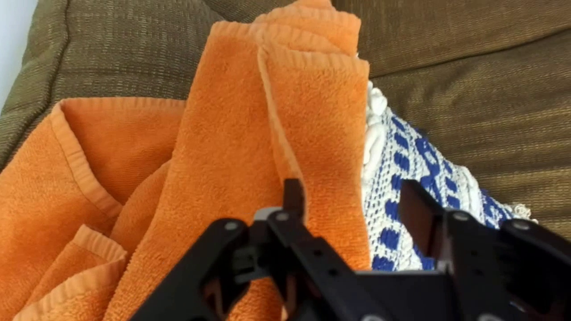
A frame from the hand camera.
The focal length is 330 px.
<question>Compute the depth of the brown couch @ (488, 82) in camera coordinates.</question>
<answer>approx. 21.6 in</answer>
